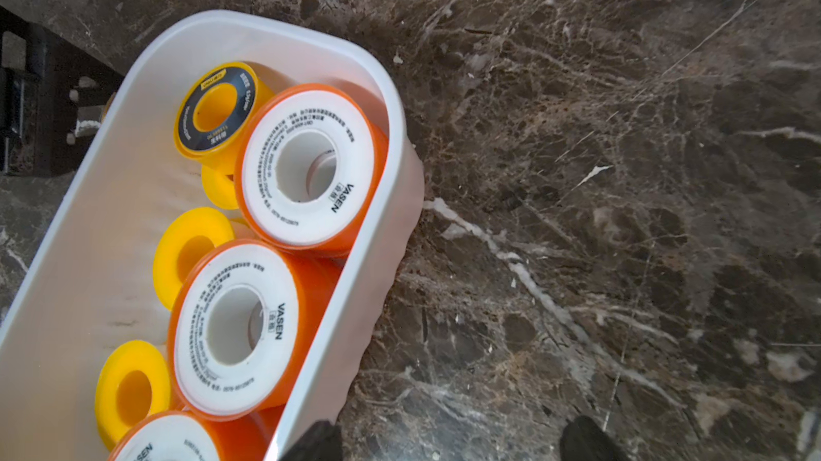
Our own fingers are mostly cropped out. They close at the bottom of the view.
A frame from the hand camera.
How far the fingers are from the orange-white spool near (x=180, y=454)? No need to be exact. About 0.13 meters straight-line.
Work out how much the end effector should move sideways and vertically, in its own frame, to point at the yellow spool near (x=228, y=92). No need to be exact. It's 0.12 meters left and 0.07 meters up in the gripper's frame.
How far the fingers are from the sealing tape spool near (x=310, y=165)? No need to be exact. About 0.13 meters straight-line.
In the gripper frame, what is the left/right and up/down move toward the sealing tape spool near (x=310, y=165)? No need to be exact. You'd move 0.07 meters left and 0.04 meters up.
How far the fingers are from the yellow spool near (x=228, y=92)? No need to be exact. About 0.20 meters straight-line.
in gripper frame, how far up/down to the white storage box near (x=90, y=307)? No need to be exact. Move 0.03 meters down.
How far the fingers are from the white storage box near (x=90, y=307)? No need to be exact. About 0.22 meters straight-line.
